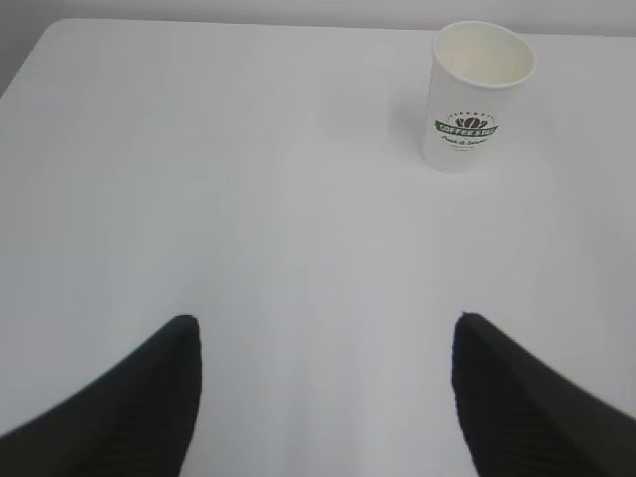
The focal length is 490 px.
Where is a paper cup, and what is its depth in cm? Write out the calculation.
Location: (482, 62)
Opposite edges: (472, 167), (487, 23)
Size in pixels = sqrt((487 - 472)^2 + (167 - 23)^2) = 145 px
True size ≈ 11.6 cm
Depth = focal length * true size / size in pixels = 490 * 11.6 / 145 = 39.2 cm
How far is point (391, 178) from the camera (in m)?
0.427
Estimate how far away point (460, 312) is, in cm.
34.6
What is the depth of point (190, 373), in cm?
10.2
